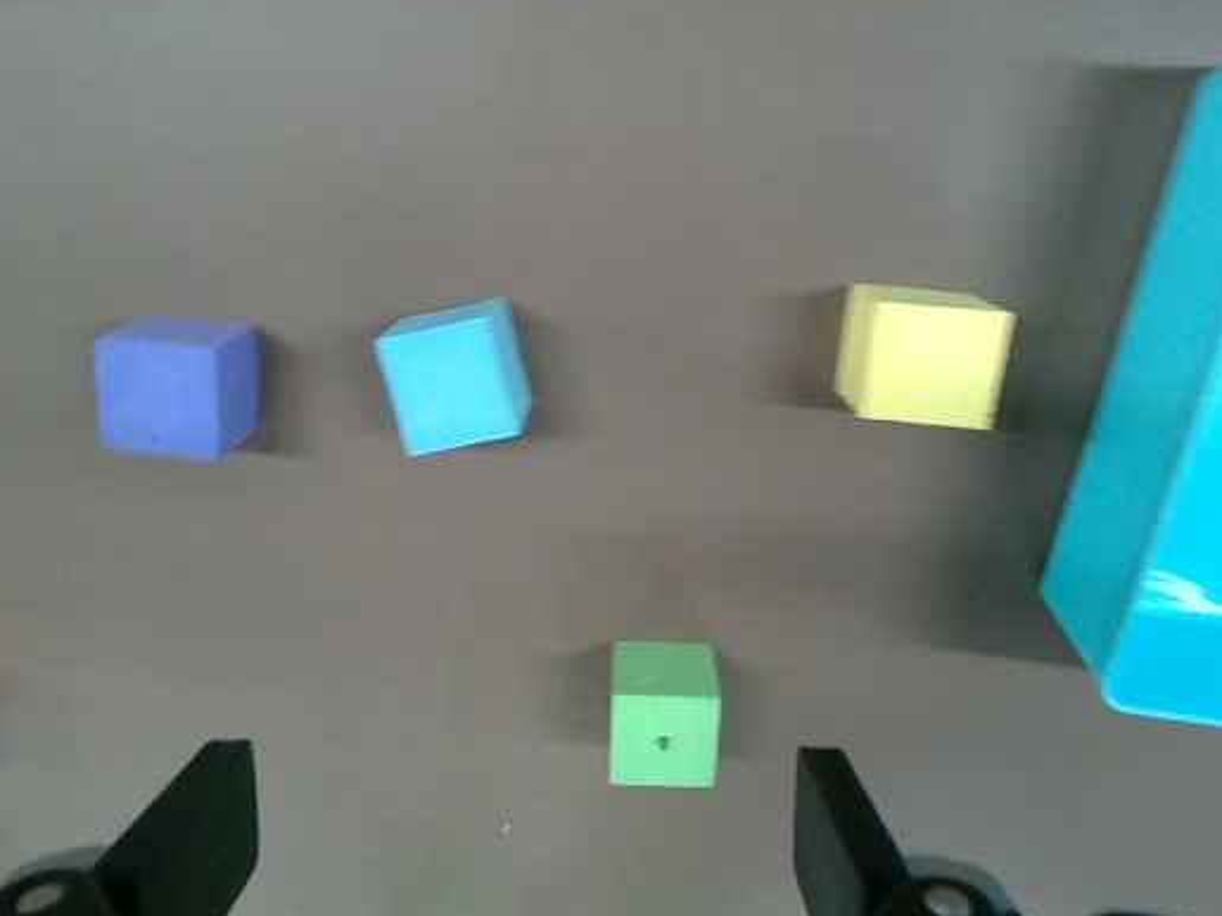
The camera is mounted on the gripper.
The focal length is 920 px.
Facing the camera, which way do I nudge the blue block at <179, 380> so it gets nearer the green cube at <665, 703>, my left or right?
left

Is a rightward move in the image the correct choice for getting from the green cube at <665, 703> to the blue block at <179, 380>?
no

